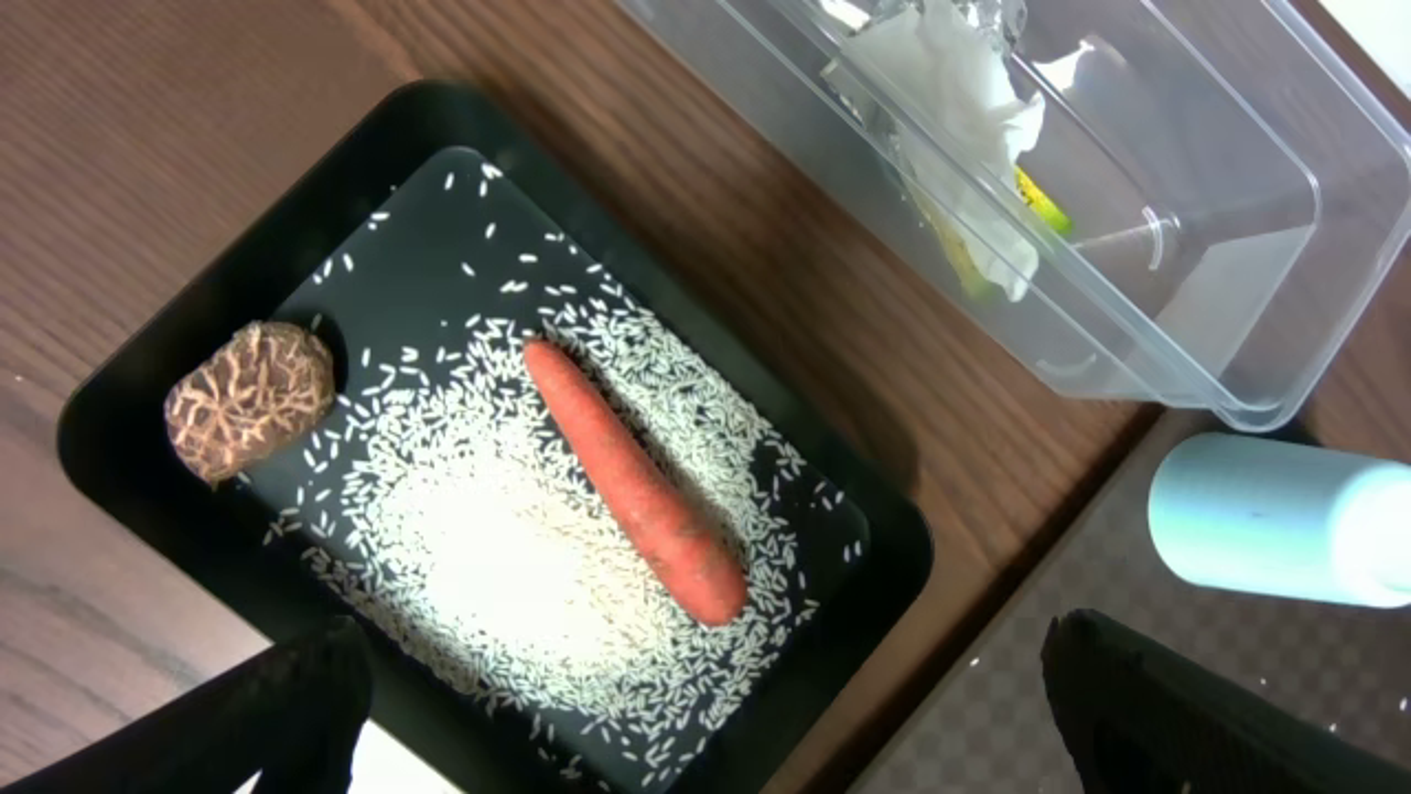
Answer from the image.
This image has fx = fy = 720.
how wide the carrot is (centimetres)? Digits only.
2.3

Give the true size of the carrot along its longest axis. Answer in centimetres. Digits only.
13.5

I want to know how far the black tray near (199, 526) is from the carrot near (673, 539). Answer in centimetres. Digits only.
17.7

